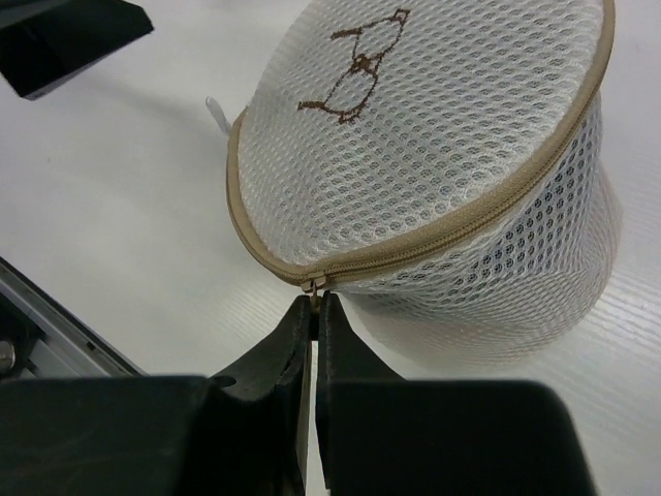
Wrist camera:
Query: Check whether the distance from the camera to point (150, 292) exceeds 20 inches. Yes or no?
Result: No.
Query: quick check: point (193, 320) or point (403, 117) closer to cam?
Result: Point (403, 117).
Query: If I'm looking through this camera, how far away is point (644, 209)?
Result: Roughly 9.0 inches.
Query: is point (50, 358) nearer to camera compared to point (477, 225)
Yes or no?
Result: No.
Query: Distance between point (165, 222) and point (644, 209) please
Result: Roughly 13.0 inches.
